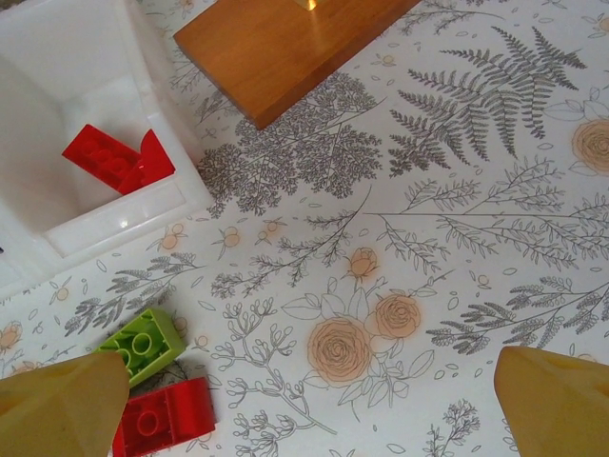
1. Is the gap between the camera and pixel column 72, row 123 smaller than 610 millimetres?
yep
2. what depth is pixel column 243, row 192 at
approx. 273 millimetres
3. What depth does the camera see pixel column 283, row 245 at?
approx. 255 millimetres
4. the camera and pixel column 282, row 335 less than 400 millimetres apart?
yep
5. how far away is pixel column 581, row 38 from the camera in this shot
approx. 265 millimetres
